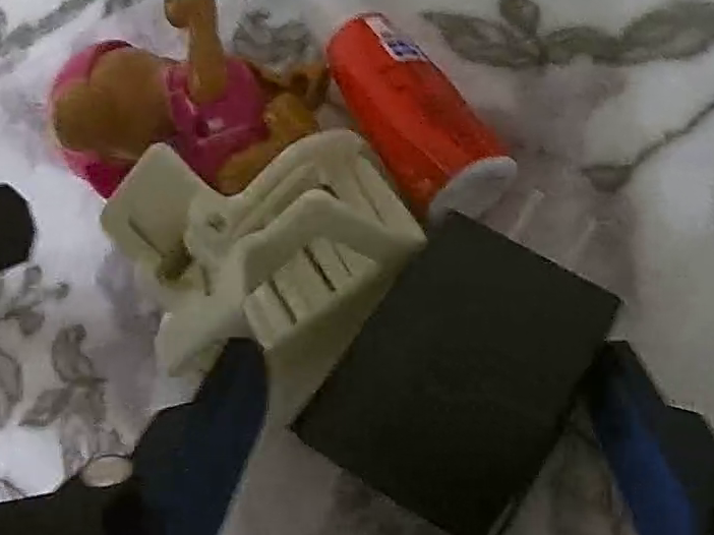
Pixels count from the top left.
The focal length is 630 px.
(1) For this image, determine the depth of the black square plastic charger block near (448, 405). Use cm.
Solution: 10.0 centimetres
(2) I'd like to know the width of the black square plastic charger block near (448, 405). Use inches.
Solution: 1.5 inches
